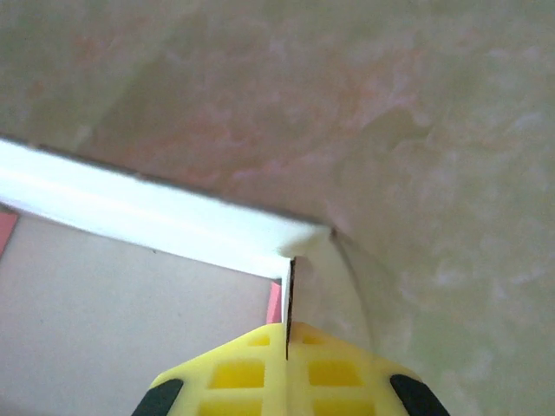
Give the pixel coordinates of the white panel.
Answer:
[139, 212]

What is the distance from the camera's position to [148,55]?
0.26 m

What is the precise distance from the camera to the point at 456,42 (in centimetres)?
24.7

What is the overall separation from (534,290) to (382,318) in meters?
0.10

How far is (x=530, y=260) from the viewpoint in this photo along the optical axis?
0.22 m

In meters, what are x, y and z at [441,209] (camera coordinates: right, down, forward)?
(0.110, 0.000, 0.228)

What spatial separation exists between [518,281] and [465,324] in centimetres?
4.5

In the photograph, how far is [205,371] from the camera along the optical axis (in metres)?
0.07

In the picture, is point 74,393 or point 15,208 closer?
point 74,393

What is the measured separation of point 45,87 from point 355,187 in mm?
249

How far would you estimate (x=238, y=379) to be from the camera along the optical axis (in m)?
0.07

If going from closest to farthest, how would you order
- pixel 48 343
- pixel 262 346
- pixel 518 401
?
1. pixel 262 346
2. pixel 518 401
3. pixel 48 343

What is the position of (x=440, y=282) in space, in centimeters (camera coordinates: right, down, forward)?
(10.5, 4.9, 22.0)

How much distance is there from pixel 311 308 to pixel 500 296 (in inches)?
4.83

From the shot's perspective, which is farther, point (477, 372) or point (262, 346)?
point (477, 372)

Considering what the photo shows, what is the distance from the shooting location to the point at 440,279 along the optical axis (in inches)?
8.68

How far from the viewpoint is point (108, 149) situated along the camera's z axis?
248mm

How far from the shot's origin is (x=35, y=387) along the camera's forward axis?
8.76 inches
